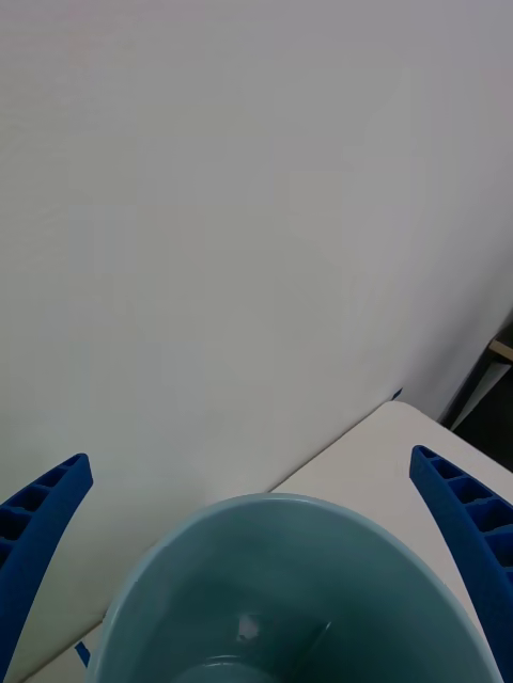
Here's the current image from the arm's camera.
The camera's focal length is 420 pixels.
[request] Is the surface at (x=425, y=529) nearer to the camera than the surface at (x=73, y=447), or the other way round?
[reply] surface at (x=73, y=447)
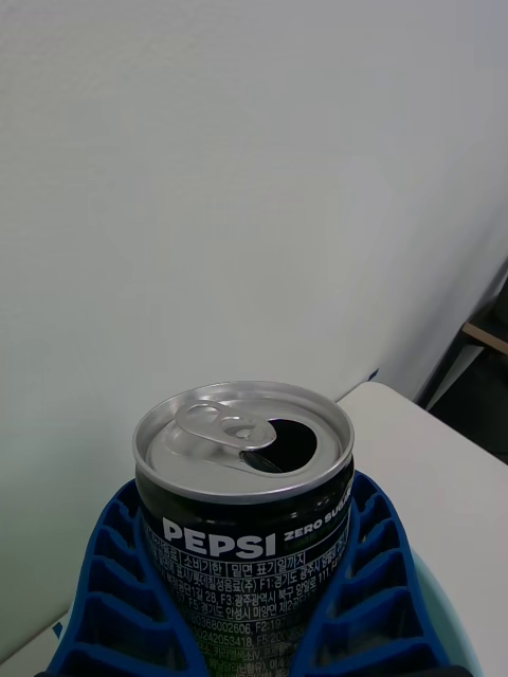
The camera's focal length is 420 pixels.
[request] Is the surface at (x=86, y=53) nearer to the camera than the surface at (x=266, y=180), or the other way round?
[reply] surface at (x=86, y=53)
